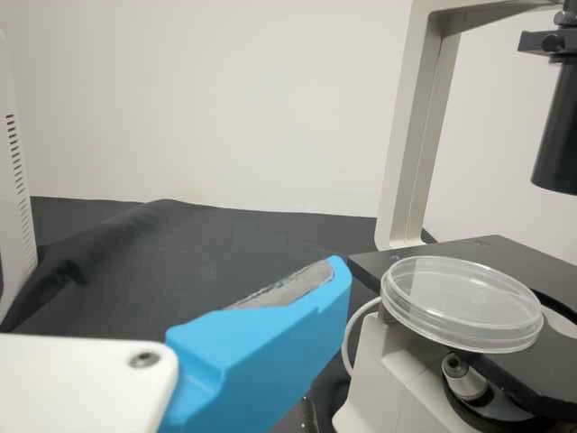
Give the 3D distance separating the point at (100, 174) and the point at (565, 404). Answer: Roughly 105.2 centimetres.
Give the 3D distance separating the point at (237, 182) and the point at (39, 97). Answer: Roughly 51.8 centimetres.
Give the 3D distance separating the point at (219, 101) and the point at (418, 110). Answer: Roughly 70.5 centimetres.
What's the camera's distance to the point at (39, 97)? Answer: Roughly 96.3 centimetres.
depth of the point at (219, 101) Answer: Roughly 92.9 centimetres.
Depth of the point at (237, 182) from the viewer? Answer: Roughly 99.4 centimetres.
